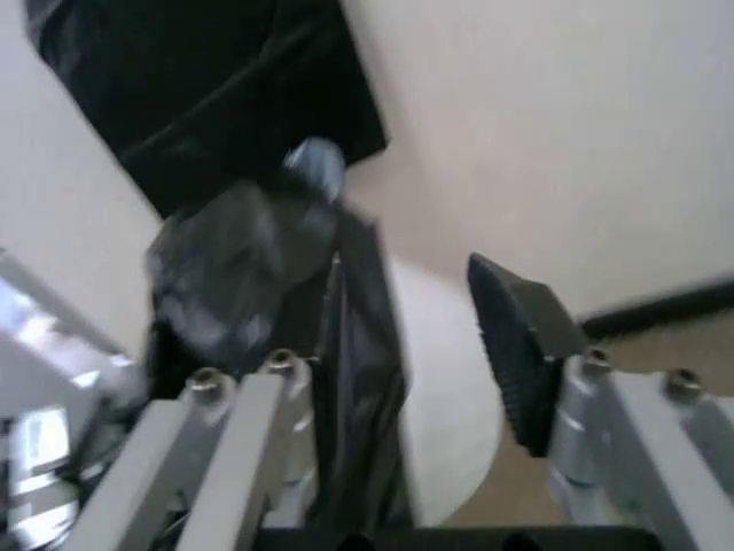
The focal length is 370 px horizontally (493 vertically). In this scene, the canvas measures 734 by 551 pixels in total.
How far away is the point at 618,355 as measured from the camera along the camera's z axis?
0.576 m

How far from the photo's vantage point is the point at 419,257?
0.538 m

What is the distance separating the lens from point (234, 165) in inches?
17.18
